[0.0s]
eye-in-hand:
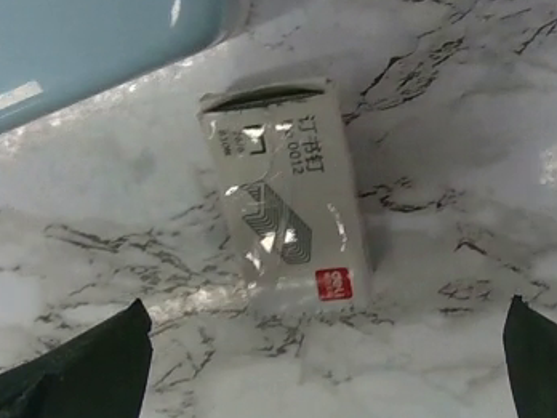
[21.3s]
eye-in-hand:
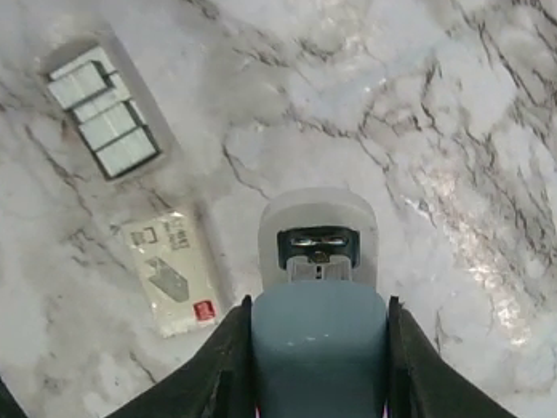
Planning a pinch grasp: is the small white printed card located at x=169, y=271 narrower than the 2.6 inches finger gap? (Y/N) Y
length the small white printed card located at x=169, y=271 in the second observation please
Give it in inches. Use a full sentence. In the real world, the longest dimension of the small white printed card located at x=169, y=271 in the second observation is about 2.0 inches.
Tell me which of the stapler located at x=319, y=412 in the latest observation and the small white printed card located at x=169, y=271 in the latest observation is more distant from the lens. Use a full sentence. Checking the stapler located at x=319, y=412 in the latest observation against the small white printed card located at x=169, y=271 in the latest observation, the farther from the camera turns out to be the small white printed card.
